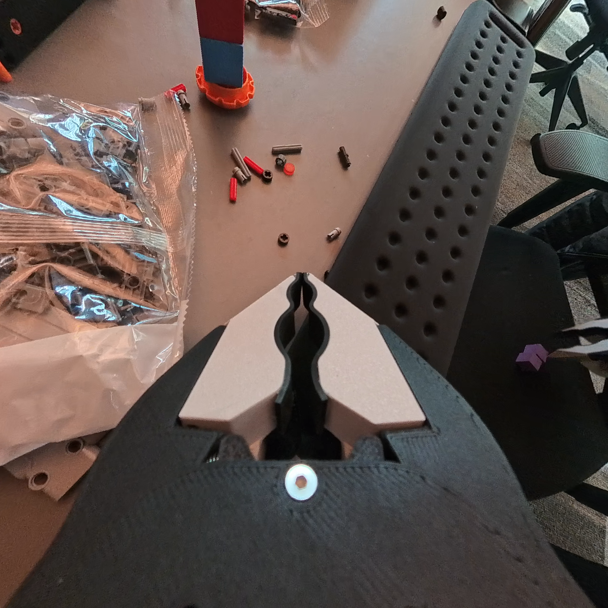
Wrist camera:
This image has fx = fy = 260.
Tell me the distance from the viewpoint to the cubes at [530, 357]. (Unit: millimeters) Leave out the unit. 486
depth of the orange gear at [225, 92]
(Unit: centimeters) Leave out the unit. 17.6
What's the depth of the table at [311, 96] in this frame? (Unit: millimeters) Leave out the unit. 213
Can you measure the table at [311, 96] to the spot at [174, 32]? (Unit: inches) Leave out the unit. 4.3
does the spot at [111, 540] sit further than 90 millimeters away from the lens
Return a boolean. false
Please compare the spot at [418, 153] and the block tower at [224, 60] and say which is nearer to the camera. block tower at [224, 60]
